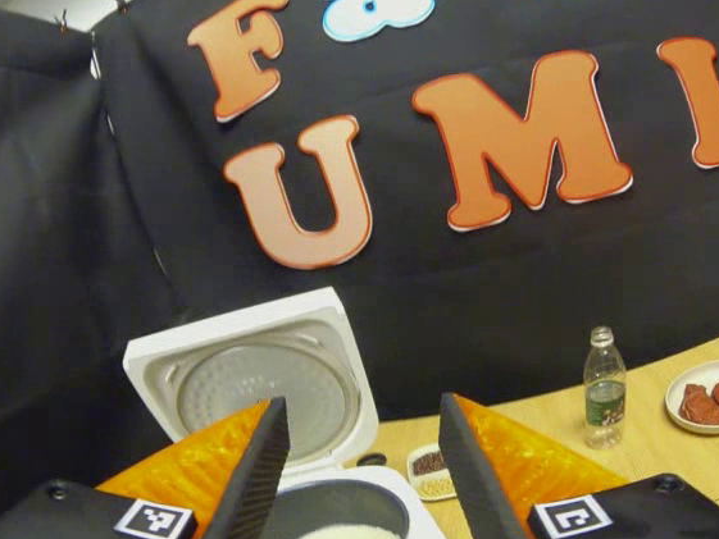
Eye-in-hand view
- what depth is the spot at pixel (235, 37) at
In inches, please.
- About 30.5 in from the camera.
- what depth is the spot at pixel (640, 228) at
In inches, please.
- About 24.4 in from the camera.
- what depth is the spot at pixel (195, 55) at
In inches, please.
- About 32.4 in from the camera.
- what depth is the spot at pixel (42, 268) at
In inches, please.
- About 24.6 in from the camera.
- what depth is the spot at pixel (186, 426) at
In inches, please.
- About 15.6 in from the camera.
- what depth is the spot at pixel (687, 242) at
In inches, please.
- About 23.4 in from the camera.
